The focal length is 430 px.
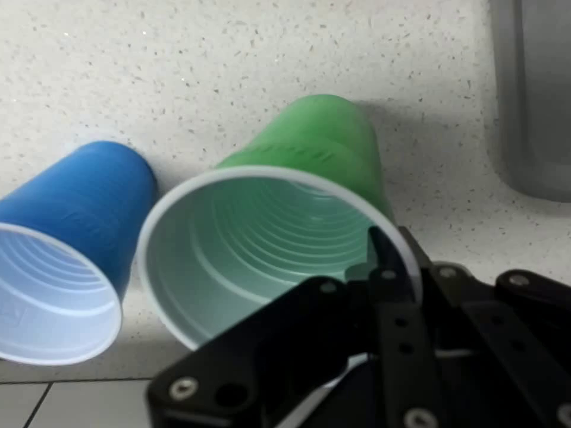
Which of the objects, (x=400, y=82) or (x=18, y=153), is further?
(x=18, y=153)

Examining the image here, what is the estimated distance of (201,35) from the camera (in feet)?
0.831

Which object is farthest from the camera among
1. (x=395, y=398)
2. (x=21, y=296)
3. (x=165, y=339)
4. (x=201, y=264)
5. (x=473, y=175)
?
(x=165, y=339)

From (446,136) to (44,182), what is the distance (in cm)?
23.6

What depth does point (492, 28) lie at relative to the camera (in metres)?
0.240

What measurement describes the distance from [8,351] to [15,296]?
1.21 inches

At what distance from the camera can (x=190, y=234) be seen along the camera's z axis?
17.5cm

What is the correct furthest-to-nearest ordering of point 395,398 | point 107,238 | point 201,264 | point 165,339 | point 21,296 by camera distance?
point 165,339 → point 21,296 → point 107,238 → point 201,264 → point 395,398

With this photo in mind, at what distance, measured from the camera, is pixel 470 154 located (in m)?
0.284

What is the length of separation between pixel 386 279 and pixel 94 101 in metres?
0.234

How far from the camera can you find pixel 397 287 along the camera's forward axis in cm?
11.5

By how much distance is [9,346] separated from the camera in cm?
23.9

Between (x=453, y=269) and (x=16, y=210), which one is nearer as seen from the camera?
(x=453, y=269)

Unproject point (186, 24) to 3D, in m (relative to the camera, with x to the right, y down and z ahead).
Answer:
(-0.056, -0.108, 0.251)

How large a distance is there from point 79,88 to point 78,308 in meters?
0.133

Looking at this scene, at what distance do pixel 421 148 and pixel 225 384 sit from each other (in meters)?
0.235

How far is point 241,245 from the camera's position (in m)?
0.201

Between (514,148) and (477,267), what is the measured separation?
112 mm

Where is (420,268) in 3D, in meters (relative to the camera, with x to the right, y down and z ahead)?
(0.041, 0.017, 0.129)

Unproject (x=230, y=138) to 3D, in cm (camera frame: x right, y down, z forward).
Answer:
(-3.6, -5.0, 28.8)

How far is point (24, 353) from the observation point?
9.47 inches

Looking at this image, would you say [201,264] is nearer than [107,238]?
Yes

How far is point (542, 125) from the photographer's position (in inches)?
10.53
